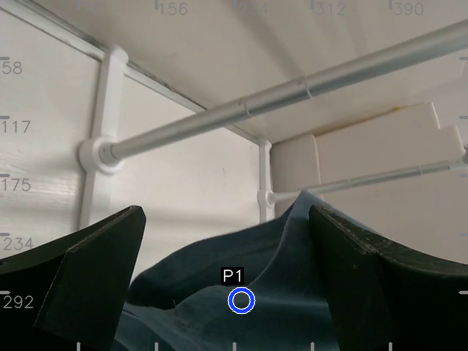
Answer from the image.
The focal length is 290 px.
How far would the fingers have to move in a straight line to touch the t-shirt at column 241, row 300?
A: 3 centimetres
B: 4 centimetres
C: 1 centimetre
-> B: 4 centimetres
